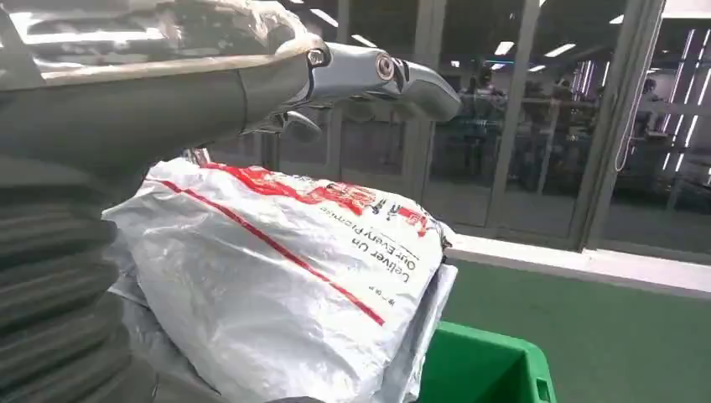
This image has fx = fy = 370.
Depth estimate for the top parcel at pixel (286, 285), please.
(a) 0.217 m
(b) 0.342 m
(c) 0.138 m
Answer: (a) 0.217 m
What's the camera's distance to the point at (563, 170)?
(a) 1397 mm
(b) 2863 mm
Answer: (b) 2863 mm
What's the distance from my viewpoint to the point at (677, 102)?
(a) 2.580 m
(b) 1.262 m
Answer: (a) 2.580 m
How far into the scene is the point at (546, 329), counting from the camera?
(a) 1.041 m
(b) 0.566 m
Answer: (b) 0.566 m
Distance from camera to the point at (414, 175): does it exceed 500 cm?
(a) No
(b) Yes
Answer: (a) No
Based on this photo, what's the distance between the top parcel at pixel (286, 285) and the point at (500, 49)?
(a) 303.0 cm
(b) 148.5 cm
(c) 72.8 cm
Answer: (a) 303.0 cm
